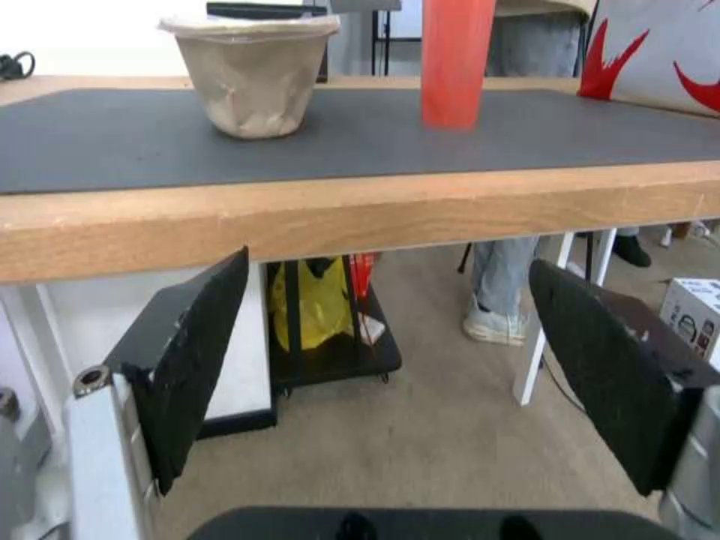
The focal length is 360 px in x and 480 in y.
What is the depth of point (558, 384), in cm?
120.6
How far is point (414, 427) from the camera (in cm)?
106.1
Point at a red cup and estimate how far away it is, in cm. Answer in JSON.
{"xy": [456, 25], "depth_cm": 30.8}
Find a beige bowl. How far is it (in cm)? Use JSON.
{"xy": [253, 70], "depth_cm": 25.2}
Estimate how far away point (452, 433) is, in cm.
104.6
